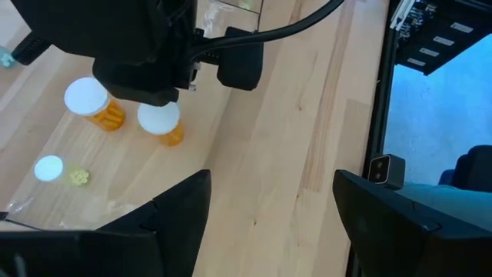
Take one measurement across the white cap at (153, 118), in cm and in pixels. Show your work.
Physical size ~ 4.4 cm
Opposite edges: (138, 120), (179, 117)
Size in pixels = sqrt((179 - 138)**2 + (120 - 117)**2) = 41 px
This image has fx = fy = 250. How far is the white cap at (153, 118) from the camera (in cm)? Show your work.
Distance = focal length * physical size / size in pixels = 250 * 4.4 / 41 = 26.8 cm
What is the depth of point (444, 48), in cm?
60.4
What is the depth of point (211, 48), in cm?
21.0
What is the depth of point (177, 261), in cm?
7.3
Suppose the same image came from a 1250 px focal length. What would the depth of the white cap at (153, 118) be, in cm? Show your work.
Distance = focal length * physical size / size in pixels = 1250 * 4.4 / 41 = 134.1 cm
